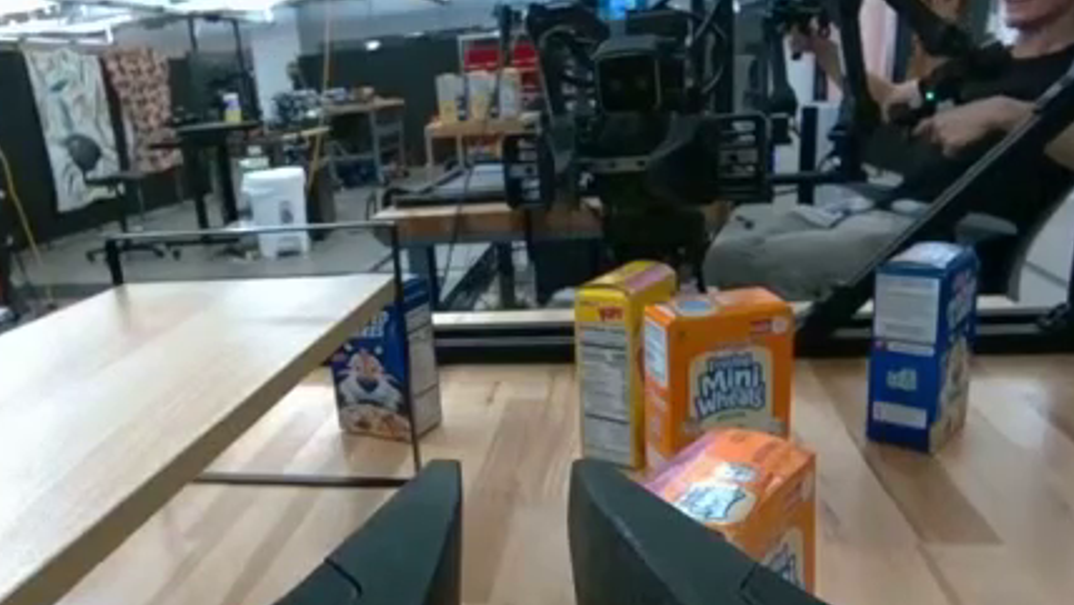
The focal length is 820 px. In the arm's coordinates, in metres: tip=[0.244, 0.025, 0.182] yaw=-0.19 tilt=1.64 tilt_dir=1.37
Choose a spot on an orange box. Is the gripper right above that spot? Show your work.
Orange box: at (736, 503)
Going straight down, the gripper lands: below the image
Gap right in the image: about 0.073 m
Gap up in the image: about 0.133 m
Image right, in the arm's axes = (cos(yaw), sin(yaw)) = (cos(-0.19), sin(-0.19)) = (0.982, -0.189)
Image up, in the arm's axes = (-sin(yaw), cos(yaw)) = (0.189, 0.982)
Move = gap right * image right + gap up * image up = 0.073 * (0.982, -0.189) + 0.133 * (0.189, 0.982) = (0.097, 0.117) m
New position = tip + move = (0.244, 0.025) + (0.097, 0.117) = (0.341, 0.142) m
Length of the move = sqrt(0.097^2 + 0.117^2) = 0.152 m
Lined up (within 0.02 m)? 0.152 >= 0.02, so no
